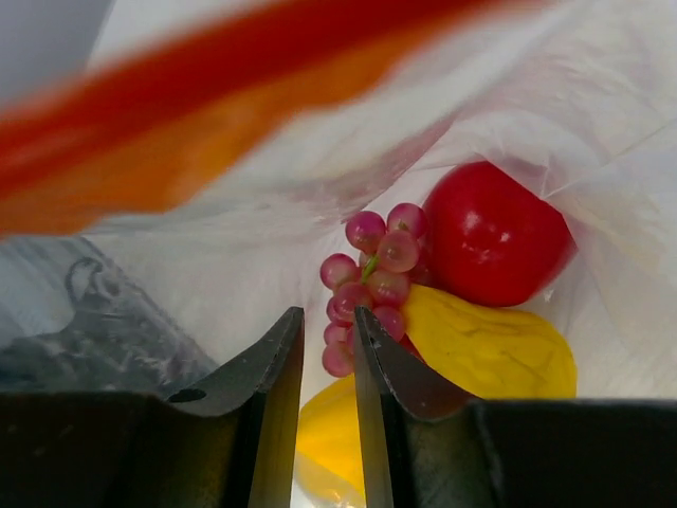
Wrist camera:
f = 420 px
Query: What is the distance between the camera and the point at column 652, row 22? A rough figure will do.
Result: The depth is 0.21m.
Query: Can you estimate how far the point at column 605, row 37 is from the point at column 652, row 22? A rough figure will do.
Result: About 0.02m apart.
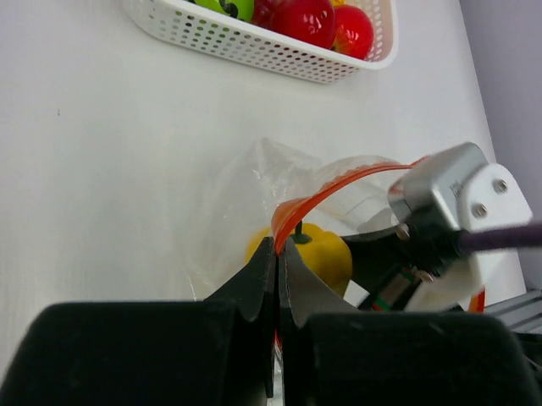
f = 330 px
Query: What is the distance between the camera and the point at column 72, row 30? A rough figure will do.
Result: The depth is 0.31m.
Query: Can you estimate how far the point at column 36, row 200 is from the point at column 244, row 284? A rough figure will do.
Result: About 0.26m apart.
